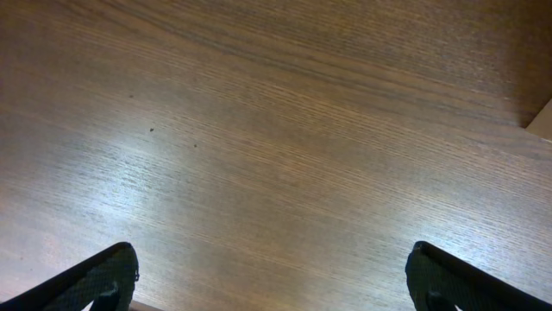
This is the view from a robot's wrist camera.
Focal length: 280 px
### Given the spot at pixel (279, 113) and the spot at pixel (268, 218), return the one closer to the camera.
The spot at pixel (279, 113) is closer to the camera.

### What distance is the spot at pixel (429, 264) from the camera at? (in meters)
The spot at pixel (429, 264) sits about 0.082 m away.

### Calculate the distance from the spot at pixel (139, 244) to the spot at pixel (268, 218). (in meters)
I'd say 0.148 m.

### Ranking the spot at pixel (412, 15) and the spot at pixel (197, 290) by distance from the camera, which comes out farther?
The spot at pixel (197, 290) is farther.

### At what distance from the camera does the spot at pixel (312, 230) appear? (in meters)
Looks like 0.260 m.

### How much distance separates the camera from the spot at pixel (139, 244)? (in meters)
0.297 m or so.

